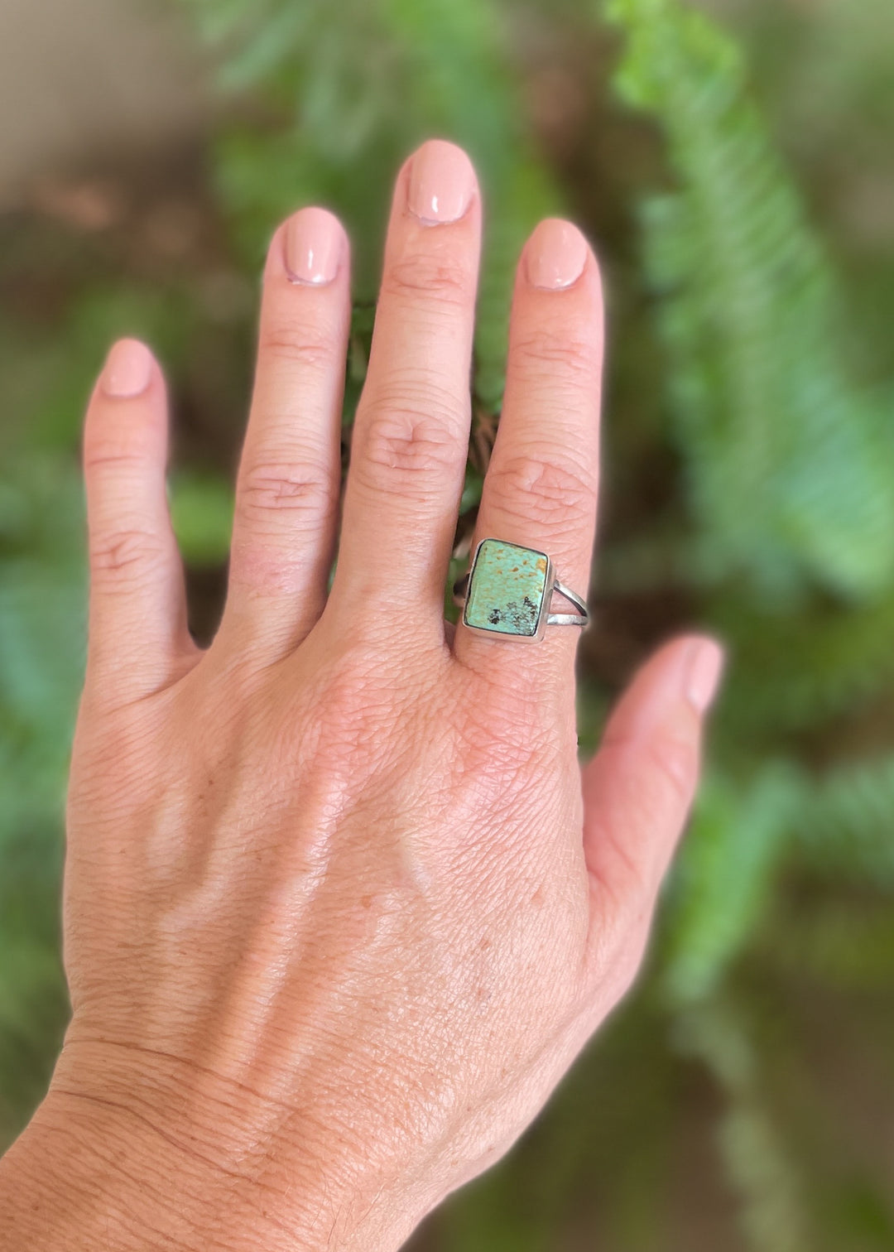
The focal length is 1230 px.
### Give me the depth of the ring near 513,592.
7.4 inches

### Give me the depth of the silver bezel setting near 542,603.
7.4 inches

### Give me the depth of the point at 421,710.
7.6 inches

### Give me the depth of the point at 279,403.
8.0 inches

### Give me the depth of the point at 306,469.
8.0 inches

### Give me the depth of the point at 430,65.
10.6 inches

